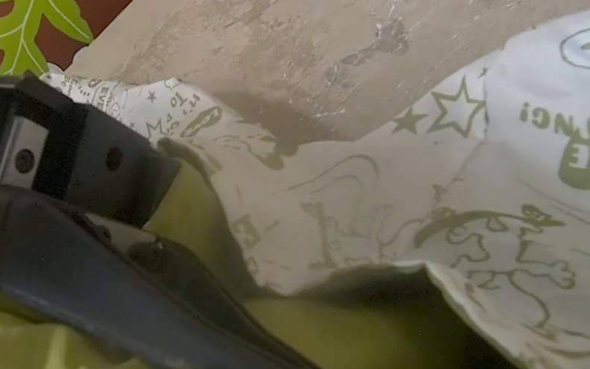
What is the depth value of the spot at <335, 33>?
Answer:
It's 0.384 meters away.
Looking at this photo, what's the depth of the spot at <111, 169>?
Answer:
The depth is 0.140 meters.
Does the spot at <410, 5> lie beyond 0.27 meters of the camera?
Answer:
Yes.
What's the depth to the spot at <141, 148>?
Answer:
The depth is 0.147 meters.
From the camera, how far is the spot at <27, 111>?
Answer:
Maybe 0.118 meters.
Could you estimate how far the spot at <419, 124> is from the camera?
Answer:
Its depth is about 0.249 meters.
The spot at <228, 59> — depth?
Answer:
Looks like 0.428 meters.
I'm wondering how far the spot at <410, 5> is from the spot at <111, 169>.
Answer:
Around 0.279 meters.
